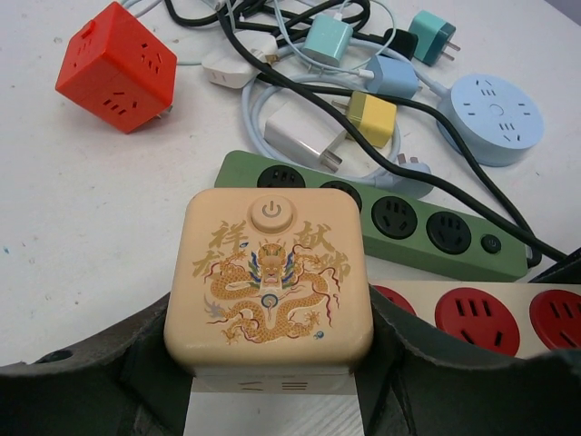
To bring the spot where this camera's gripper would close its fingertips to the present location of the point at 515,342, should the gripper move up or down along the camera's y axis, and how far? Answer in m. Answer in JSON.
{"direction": "down", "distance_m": 0.028}

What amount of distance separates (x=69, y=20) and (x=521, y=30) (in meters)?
0.549

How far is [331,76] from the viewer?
36.2cm

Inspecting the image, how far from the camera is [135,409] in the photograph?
0.079 meters

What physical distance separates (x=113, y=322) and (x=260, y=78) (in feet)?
0.812

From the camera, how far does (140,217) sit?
0.266 meters

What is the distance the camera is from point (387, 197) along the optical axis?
0.905 ft

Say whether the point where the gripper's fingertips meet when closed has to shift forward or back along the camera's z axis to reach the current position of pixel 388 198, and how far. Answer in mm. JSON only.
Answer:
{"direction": "forward", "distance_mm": 128}

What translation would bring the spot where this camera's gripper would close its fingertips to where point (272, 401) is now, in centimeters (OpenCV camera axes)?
(-0.7, 9.1, 7.6)

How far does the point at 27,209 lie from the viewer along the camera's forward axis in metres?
0.254

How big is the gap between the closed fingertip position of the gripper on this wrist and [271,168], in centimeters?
13.8

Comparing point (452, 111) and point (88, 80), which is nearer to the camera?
point (88, 80)

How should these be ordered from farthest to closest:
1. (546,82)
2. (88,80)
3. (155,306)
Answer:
(546,82)
(88,80)
(155,306)

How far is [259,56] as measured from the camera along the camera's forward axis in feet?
1.057

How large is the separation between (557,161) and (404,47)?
0.202 meters

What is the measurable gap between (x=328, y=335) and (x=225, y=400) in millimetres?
161

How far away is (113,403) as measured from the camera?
69 millimetres

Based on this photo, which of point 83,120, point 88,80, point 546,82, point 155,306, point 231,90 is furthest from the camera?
point 546,82

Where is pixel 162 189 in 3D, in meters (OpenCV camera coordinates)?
(-0.106, -0.025, 0.280)

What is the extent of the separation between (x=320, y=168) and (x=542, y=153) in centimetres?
25.0

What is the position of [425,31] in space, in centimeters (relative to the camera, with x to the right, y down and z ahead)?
(14.1, -20.7, 38.2)

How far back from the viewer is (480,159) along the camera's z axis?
34.6cm

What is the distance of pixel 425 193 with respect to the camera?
12.00 inches

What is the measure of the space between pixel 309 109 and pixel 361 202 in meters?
0.098

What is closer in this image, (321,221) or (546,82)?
(321,221)

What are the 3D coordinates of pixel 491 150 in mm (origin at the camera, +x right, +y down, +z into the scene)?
(185, -67, 333)

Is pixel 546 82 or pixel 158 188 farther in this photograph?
pixel 546 82
